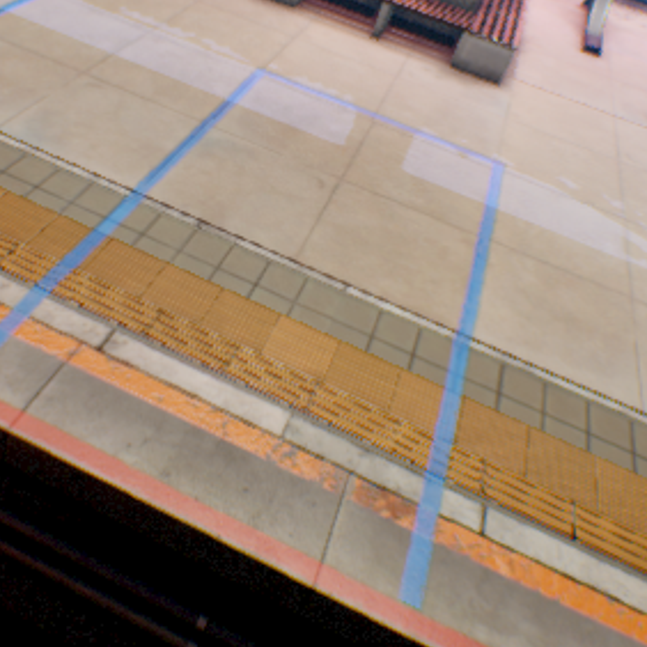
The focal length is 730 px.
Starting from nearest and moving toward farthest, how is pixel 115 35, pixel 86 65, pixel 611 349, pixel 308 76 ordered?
pixel 611 349, pixel 86 65, pixel 115 35, pixel 308 76

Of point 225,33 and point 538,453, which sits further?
point 225,33

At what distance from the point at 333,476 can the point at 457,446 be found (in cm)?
99

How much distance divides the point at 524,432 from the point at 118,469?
2948 mm

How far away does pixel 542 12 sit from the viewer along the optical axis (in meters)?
13.5

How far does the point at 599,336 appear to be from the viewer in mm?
6802

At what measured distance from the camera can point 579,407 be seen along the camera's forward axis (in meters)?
6.11

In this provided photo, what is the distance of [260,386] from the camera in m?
5.24

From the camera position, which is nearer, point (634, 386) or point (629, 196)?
point (634, 386)

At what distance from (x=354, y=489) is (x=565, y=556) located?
4.54ft

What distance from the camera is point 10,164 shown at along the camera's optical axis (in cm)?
610

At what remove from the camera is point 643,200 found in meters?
8.96

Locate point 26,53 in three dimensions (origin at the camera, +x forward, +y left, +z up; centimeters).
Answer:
(739, 325, 293)

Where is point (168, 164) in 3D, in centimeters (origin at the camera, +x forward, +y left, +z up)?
(674, 149, 153)

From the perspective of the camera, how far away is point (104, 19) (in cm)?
847

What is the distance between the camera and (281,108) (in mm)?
8101

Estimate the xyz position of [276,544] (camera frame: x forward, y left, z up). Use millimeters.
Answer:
(4521, 298, -1241)

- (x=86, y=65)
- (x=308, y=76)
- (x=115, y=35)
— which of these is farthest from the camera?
(x=308, y=76)

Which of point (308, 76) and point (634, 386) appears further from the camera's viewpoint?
point (308, 76)

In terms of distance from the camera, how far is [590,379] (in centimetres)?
634

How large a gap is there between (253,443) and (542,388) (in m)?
2.49

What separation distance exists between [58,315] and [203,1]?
6.40m

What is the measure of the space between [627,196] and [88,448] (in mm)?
7038
